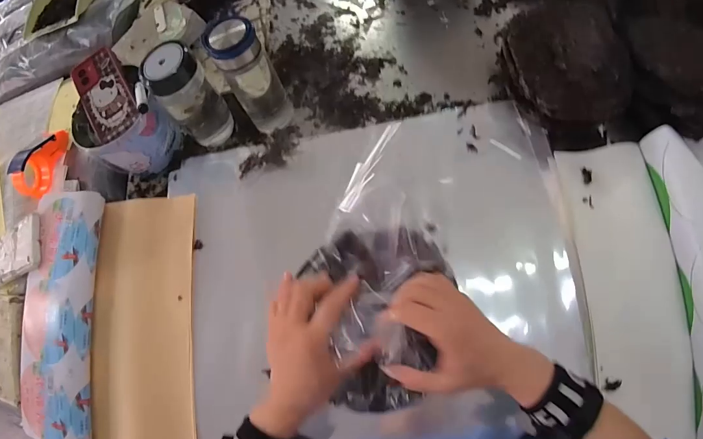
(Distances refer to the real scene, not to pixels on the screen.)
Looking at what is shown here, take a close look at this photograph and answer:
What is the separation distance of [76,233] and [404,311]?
48.4 cm

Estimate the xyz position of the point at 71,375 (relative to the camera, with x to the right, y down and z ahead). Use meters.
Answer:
(-0.398, 0.233, 0.437)

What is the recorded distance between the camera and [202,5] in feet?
2.10

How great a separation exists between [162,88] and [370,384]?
0.42 meters

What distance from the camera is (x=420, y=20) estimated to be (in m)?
0.62

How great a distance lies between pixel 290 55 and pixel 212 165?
22.4 centimetres

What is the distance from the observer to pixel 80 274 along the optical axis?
481 millimetres

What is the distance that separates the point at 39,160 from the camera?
1.815 feet

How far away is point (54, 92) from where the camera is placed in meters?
0.64

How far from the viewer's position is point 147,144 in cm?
51.0

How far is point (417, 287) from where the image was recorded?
349 millimetres

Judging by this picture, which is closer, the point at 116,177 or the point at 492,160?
the point at 492,160

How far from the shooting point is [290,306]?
35.8 centimetres

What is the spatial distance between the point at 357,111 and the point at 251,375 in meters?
0.40

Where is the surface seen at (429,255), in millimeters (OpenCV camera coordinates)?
(77, 36, 389)

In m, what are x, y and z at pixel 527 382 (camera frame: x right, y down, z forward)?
(0.164, 0.154, 0.324)

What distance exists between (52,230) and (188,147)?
265mm

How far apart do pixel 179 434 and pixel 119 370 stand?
126mm

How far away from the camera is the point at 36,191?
1.791 feet
